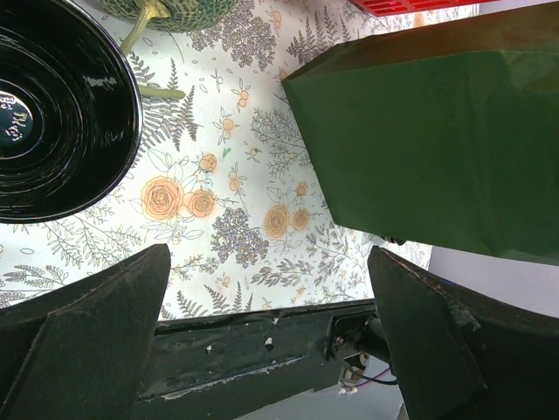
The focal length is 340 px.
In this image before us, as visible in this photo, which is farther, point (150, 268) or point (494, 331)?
point (150, 268)

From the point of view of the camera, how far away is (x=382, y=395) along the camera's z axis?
2.242ft

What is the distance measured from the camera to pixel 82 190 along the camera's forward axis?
15.5 cm

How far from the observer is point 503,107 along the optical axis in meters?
0.23

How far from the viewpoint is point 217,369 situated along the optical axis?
380mm

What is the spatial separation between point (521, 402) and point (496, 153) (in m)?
0.24

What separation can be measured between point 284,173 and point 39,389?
350mm

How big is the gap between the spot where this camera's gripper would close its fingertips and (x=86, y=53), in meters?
0.12

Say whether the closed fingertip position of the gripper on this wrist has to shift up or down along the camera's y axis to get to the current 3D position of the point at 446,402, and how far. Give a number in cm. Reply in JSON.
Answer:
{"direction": "down", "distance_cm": 2.9}

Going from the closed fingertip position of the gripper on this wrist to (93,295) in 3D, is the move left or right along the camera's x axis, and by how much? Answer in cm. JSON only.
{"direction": "left", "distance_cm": 4.5}

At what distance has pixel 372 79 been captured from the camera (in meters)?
0.29

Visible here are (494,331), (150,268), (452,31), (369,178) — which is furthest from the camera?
(369,178)

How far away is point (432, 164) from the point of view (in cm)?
30.3

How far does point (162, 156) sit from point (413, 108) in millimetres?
215

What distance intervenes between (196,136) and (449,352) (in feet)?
0.92

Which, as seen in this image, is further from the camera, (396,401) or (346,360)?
(396,401)

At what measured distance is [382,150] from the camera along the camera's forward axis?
1.096ft

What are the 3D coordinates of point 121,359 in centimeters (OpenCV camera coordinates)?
(-4.6, 4.4, 10.3)

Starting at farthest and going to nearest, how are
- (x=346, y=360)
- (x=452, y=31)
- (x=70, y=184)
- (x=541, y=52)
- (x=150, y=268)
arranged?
(x=346, y=360)
(x=452, y=31)
(x=541, y=52)
(x=70, y=184)
(x=150, y=268)

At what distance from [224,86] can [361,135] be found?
142 mm

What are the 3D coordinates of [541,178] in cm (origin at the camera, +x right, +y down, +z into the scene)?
(19.2, -2.4, 24.1)

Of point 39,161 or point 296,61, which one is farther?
point 296,61

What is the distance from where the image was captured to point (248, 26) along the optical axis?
1.111 ft

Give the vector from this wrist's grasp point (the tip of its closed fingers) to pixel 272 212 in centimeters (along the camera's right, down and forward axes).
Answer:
(0.1, -1.9, 24.9)

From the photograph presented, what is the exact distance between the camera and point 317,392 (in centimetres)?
52.2

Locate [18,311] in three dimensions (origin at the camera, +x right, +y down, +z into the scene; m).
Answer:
(-0.057, 0.022, 0.076)

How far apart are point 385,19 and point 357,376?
57.4 centimetres
